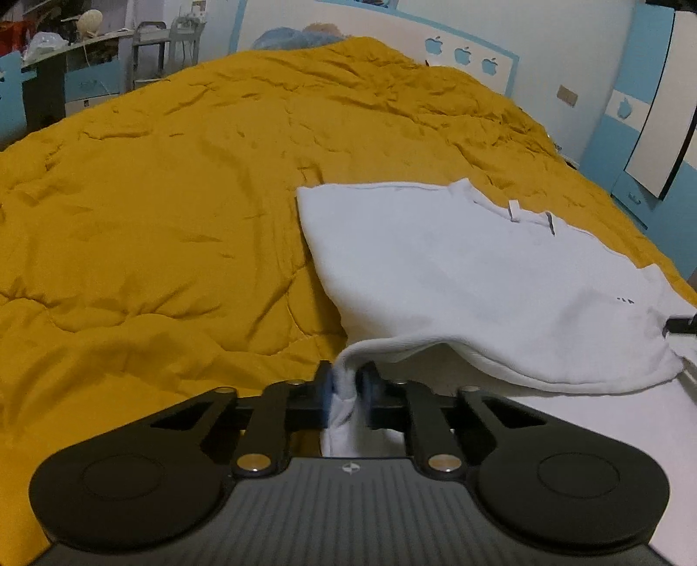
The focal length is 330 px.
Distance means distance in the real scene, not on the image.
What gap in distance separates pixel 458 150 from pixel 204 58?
1643mm

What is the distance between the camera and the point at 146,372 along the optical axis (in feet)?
0.443

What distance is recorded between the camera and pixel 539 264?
0.292m

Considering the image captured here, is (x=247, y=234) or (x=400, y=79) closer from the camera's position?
(x=247, y=234)

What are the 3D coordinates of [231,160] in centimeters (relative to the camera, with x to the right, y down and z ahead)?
(-13.6, -14.5, 33.2)

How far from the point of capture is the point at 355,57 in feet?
3.558

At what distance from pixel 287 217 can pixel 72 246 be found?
0.603 ft

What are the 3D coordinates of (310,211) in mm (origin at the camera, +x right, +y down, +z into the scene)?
(-34, -64, 266)

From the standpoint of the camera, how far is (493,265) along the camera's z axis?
26.2cm

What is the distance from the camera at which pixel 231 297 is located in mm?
188

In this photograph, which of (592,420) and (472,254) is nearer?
(592,420)

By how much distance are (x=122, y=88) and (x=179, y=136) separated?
1.407 meters

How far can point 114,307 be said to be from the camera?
15.9 centimetres

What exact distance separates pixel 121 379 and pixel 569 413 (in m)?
0.250

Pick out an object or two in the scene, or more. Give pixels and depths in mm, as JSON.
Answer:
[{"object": "mustard-yellow quilt", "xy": [153, 209], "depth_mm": 234}, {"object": "white headboard", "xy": [457, 48], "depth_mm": 1381}, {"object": "white long-sleeved sweatshirt", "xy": [457, 271], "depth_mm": 238}]

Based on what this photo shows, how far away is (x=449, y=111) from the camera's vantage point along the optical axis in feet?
3.325

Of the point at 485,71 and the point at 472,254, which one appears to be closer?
the point at 472,254

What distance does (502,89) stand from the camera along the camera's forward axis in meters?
1.507
